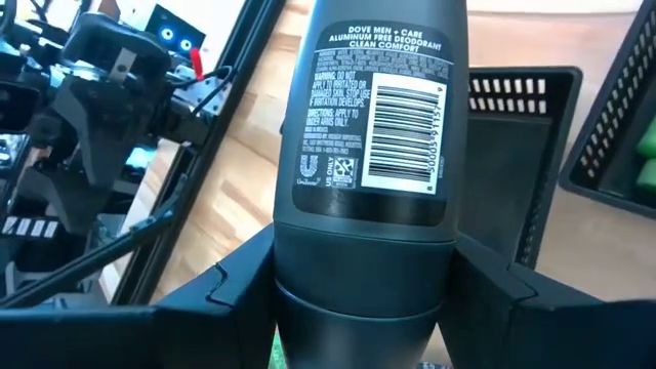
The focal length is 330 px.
distance from camera to pixel <511, 269>: 7.1 centimetres
further back: pixel <572, 37> or pixel <283, 91>: pixel <283, 91>
pixel <99, 344> depth from viewpoint: 3.4 centimetres
closer to viewer pixel <167, 249> vs pixel <588, 280>: pixel <588, 280>
sensor-to-pixel <42, 94> distance: 24.5 centimetres
spatial distance pixel <99, 344> to pixel <283, 91>: 43.1 centimetres
